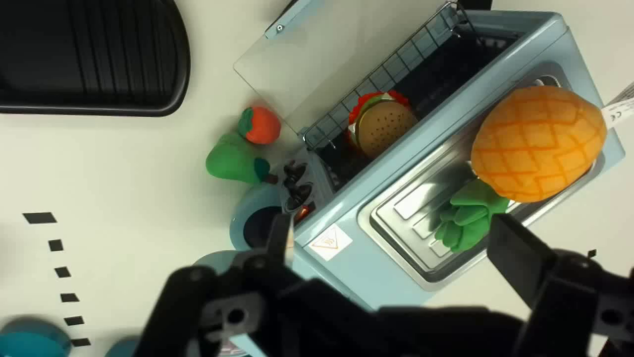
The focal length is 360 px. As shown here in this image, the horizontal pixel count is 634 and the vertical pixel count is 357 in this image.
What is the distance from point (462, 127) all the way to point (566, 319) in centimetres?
26.9

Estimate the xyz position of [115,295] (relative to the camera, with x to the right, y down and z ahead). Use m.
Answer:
(-0.333, 0.189, 0.594)

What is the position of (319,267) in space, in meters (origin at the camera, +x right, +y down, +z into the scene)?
(0.000, 0.090, 0.375)

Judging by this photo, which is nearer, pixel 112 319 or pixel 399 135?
pixel 399 135

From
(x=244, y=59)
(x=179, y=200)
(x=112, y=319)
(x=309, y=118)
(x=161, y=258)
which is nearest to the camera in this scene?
(x=244, y=59)

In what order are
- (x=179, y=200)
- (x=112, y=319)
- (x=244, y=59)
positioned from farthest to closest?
(x=112, y=319)
(x=179, y=200)
(x=244, y=59)

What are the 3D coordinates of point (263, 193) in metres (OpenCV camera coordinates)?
(-0.079, 0.020, 0.515)

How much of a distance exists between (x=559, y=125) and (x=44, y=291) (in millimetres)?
714

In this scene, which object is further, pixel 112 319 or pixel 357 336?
pixel 112 319

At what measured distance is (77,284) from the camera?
575 mm

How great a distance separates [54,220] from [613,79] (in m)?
0.839

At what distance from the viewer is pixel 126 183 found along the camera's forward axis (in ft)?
1.686

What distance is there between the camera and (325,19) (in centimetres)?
45.0

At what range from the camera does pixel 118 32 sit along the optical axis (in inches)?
16.62

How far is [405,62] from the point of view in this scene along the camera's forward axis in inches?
18.63

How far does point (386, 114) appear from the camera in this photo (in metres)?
0.379

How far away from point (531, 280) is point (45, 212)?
60.4 centimetres

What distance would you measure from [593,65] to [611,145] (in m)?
0.229

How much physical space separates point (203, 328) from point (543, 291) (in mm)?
90

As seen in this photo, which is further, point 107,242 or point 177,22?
point 107,242

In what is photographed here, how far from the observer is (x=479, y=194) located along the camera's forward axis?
33.3cm

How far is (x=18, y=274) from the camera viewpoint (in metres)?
0.554

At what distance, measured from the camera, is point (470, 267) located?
1.343 ft
